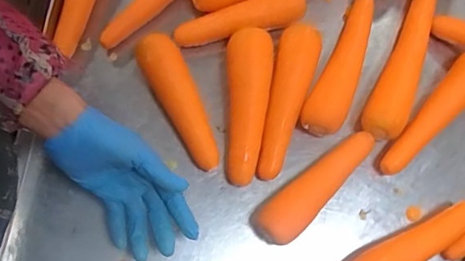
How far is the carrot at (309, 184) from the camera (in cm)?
53.0
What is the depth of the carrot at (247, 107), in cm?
53.7
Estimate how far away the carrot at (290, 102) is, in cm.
54.3
